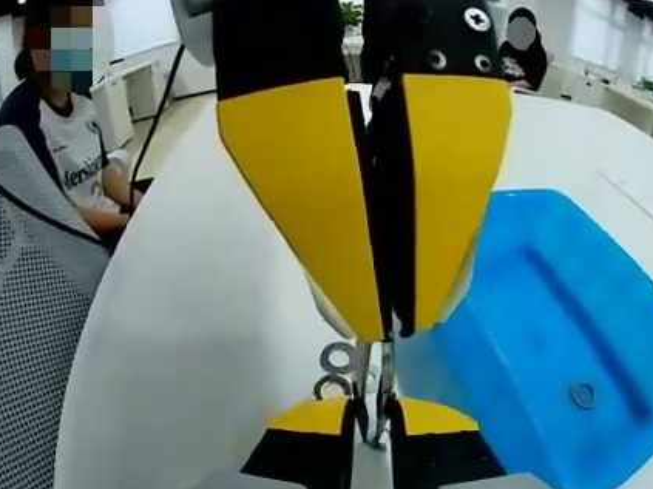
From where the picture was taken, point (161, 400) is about 14.1cm away.
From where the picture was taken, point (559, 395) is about 12.1cm away.
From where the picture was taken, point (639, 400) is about 10.0cm away.
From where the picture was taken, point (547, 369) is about 13.4cm away.
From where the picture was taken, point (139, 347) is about 16.6cm away.
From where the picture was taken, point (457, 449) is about 6.5cm away.
